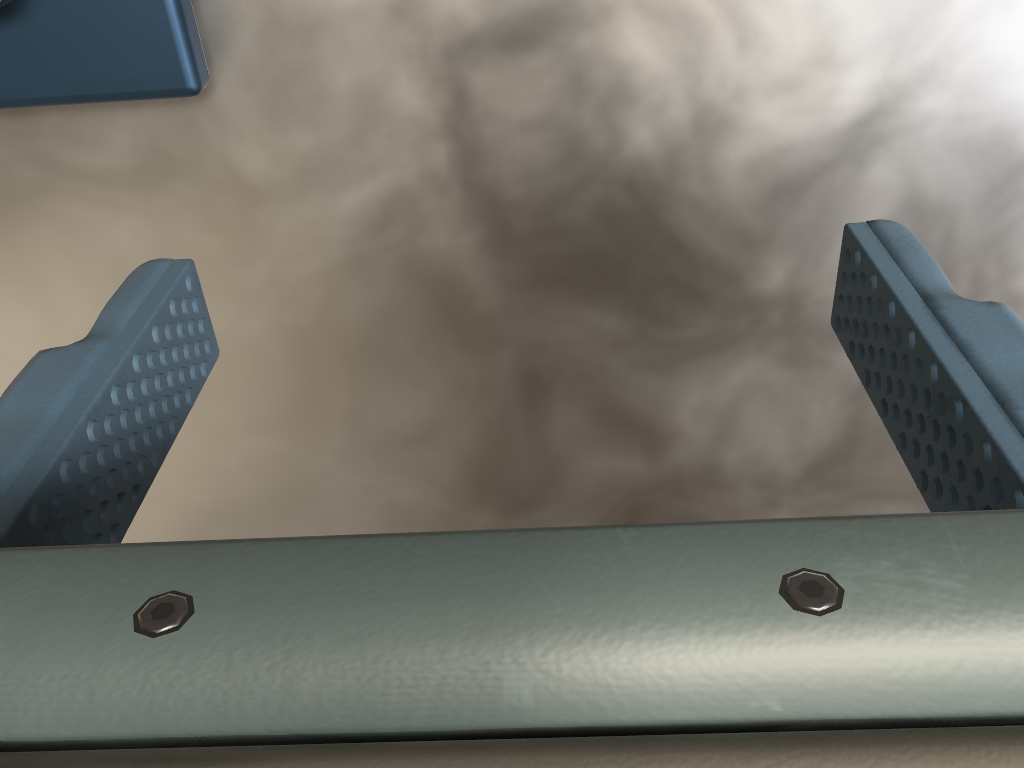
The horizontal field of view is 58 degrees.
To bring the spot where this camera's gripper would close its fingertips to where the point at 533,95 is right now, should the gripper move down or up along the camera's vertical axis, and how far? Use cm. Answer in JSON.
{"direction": "up", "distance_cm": 7.4}

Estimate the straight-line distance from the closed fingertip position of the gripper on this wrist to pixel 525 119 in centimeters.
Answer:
14.6

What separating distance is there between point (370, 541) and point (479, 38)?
0.23m

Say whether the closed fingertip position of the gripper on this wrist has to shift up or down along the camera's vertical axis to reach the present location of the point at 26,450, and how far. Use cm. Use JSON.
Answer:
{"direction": "down", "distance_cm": 2.5}

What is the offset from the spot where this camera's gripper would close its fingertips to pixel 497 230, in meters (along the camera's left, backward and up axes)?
(0.006, -0.151, 0.036)

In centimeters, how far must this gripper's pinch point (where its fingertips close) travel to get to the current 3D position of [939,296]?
6.8

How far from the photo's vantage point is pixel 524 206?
0.31m

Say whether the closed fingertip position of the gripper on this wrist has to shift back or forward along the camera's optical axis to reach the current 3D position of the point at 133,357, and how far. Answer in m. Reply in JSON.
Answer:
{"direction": "back", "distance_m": 0.027}

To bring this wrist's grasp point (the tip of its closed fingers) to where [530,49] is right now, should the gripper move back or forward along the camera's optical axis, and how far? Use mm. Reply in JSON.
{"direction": "forward", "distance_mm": 118}

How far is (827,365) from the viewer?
0.34 m

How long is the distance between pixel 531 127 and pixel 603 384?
0.337 feet

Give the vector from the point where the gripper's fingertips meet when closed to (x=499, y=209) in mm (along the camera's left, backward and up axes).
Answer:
(5, -147, 42)

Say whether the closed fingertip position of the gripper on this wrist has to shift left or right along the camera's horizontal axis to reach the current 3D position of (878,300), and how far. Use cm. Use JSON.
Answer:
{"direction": "right", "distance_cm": 5.4}

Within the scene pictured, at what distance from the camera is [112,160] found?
0.30 meters

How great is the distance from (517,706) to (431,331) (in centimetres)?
27.8

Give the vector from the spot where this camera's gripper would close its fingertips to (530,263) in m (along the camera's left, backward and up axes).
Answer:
(-0.006, -0.158, 0.025)

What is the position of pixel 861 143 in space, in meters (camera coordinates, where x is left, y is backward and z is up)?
(-0.112, -0.296, 0.077)

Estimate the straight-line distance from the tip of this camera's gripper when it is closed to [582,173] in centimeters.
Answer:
15.1

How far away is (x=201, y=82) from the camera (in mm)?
276

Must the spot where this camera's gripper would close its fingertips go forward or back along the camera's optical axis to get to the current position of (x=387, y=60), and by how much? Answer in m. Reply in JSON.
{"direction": "forward", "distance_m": 0.120}
